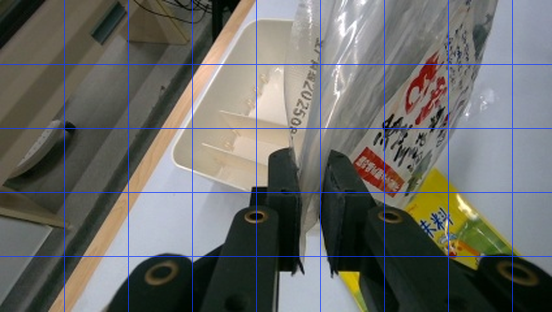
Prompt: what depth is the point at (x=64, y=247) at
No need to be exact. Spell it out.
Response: one thousand two hundred forty-seven millimetres

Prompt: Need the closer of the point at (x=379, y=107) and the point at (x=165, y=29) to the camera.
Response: the point at (x=379, y=107)

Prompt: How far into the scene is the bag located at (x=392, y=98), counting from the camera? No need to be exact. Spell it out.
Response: one hundred fifteen millimetres

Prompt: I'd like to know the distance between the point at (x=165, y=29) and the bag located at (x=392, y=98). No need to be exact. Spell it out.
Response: one thousand seven hundred thirty-nine millimetres

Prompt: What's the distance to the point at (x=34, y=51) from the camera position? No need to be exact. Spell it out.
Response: one thousand sixty-eight millimetres

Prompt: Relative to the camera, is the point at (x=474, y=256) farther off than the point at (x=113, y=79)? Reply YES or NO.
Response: NO

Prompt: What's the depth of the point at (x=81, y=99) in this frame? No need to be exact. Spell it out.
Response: one thousand seven hundred twenty-eight millimetres

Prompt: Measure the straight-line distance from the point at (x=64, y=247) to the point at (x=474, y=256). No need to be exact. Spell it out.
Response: one thousand five hundred thirty-two millimetres

